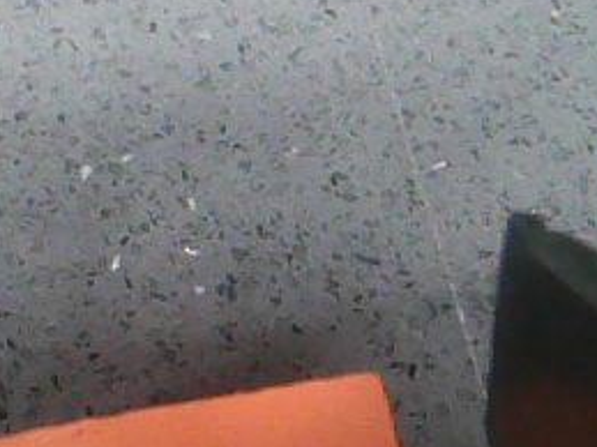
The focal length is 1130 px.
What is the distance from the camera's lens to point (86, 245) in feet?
0.75

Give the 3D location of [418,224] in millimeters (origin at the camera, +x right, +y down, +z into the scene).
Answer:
(25, 0, 248)

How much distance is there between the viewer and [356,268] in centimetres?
24.1

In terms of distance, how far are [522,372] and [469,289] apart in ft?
0.44

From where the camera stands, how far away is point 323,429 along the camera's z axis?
16.8 centimetres

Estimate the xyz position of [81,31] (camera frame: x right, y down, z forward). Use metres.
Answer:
(-0.047, -0.042, 0.242)

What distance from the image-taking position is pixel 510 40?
10.51 inches

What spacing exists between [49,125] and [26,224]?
0.073ft

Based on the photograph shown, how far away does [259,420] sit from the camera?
0.17 m

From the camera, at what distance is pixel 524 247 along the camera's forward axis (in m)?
0.11

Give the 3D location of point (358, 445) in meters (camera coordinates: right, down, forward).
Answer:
(0.008, 0.031, 0.168)

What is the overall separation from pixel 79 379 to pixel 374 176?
0.08m

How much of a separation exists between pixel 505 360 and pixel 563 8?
0.18 meters

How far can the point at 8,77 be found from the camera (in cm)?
23.5

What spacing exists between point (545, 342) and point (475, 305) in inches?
5.48

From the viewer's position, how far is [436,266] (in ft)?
0.81

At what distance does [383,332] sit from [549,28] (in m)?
0.09

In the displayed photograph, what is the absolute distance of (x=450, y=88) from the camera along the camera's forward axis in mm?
259
